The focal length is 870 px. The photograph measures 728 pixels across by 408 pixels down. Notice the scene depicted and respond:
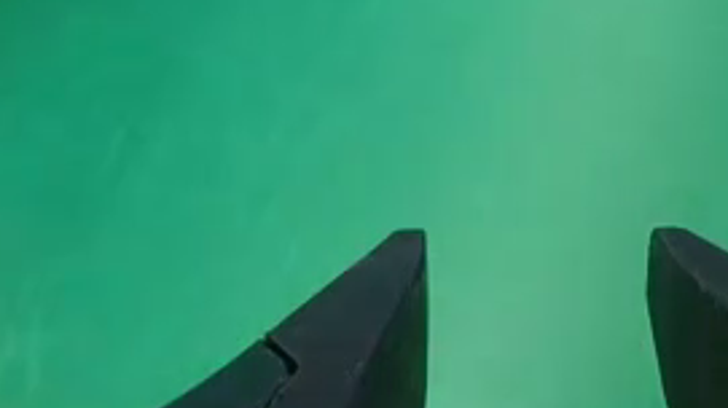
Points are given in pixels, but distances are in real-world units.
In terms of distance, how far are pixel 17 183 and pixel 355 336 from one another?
21.9cm

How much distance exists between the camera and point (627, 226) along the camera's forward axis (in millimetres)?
215

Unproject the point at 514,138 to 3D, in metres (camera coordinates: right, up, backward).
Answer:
(0.041, 0.018, -0.232)

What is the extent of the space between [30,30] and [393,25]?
0.124 m

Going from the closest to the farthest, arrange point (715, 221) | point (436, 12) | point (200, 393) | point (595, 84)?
point (200, 393) → point (715, 221) → point (595, 84) → point (436, 12)

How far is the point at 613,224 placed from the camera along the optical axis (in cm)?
21.6

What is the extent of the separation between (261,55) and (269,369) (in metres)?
0.204

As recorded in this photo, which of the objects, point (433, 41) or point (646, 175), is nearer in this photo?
point (646, 175)

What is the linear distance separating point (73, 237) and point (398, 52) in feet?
0.348

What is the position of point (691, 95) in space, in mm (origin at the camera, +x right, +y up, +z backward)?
(87, 29, -223)

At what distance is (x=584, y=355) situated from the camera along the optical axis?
0.206m

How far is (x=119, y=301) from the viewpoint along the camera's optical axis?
0.246m

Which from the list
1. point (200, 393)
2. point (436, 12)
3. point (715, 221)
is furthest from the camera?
point (436, 12)

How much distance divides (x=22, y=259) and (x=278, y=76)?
0.289ft

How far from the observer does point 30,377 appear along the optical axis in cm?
24.4

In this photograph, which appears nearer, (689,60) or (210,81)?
(689,60)

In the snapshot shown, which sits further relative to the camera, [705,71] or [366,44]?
[366,44]

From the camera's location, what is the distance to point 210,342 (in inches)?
9.20

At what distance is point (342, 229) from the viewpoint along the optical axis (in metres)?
0.236

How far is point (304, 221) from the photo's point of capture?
0.787 feet

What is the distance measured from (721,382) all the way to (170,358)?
17.5 centimetres

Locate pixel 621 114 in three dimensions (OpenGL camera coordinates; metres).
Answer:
(0.069, 0.024, -0.227)

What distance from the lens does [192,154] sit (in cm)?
25.8
